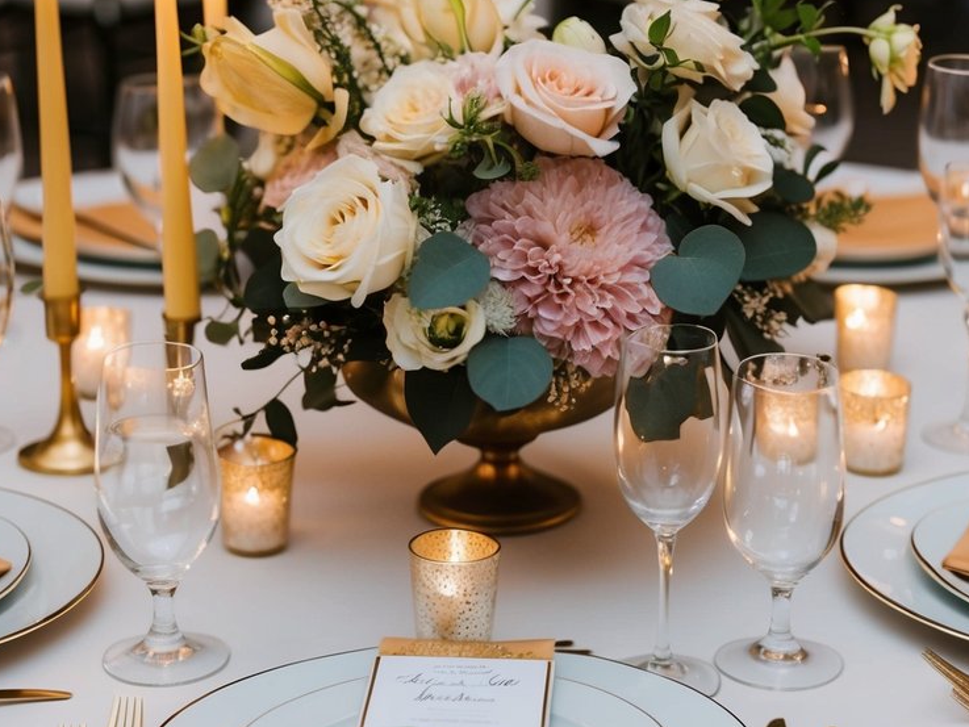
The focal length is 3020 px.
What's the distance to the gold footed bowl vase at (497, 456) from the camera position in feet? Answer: Around 6.3ft.
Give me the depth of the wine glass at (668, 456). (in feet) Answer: Somewhere near 5.4ft.
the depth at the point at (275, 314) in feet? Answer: Looks like 6.0ft.
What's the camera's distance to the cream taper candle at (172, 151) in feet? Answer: Close to 6.1ft.
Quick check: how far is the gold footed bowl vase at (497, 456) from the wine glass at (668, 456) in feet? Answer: It's about 1.0ft.
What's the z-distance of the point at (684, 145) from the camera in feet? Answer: 5.9ft.
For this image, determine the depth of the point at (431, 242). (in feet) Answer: It's roughly 5.7ft from the lens.
